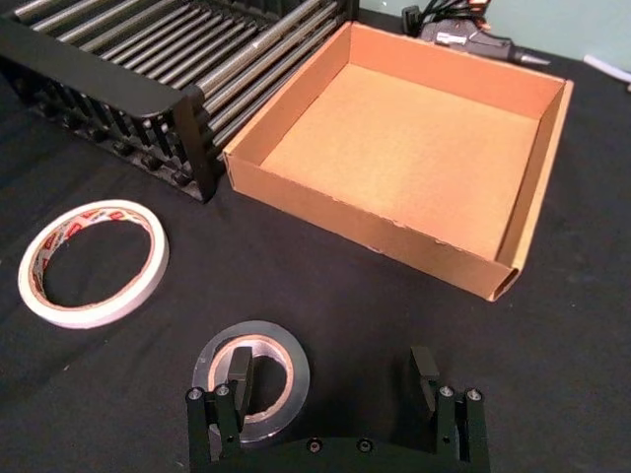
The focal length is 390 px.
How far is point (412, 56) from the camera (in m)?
0.356
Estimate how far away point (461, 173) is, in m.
0.304
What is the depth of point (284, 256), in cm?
26.2
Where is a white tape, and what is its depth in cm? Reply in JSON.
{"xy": [97, 314], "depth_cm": 22.9}
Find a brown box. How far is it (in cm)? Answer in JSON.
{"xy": [406, 145], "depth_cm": 32.3}
